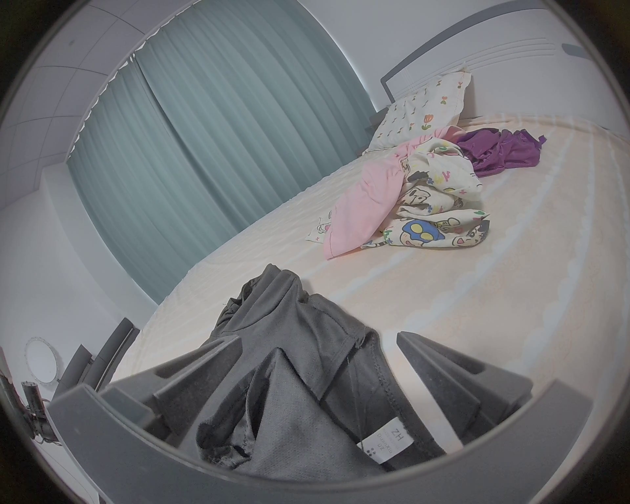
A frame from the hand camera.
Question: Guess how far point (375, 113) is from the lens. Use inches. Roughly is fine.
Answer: 47 in.

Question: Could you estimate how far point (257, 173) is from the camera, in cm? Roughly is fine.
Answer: 132 cm.

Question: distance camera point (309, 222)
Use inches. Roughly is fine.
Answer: 18 in.

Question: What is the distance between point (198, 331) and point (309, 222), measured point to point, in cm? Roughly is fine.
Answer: 38 cm.

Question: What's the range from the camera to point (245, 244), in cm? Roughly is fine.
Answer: 70 cm.

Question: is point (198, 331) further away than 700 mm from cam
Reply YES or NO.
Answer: NO.

